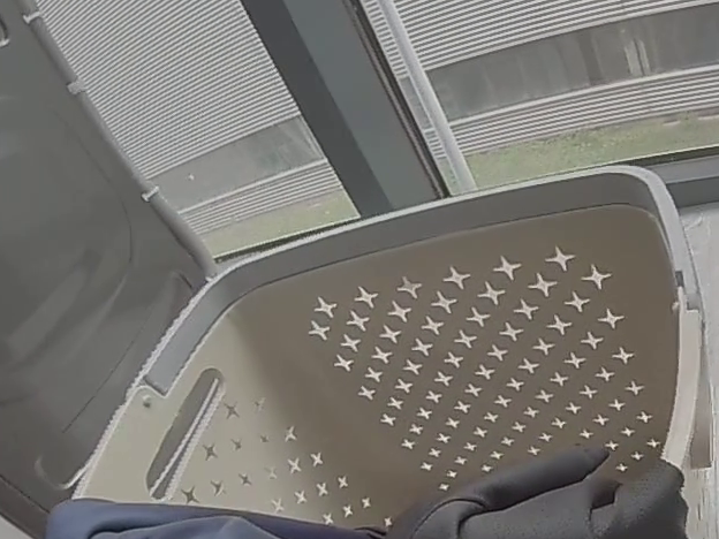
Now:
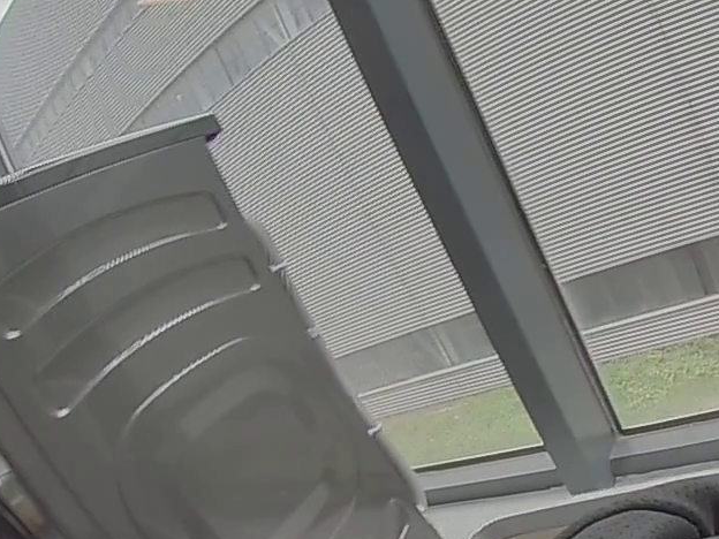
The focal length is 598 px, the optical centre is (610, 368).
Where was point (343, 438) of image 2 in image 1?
[111, 205]
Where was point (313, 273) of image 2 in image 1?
[110, 40]
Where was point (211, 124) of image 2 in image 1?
out of view
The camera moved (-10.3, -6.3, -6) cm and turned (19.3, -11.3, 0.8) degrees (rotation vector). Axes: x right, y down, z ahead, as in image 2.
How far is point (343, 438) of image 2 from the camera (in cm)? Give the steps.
Match in image 1: (111, 205)
Lens distortion: too large to triangulate
Depth ≈ 74.0 cm
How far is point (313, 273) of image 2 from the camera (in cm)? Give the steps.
Match in image 1: (110, 40)
Lens distortion: too large to triangulate
Depth ≈ 118.1 cm
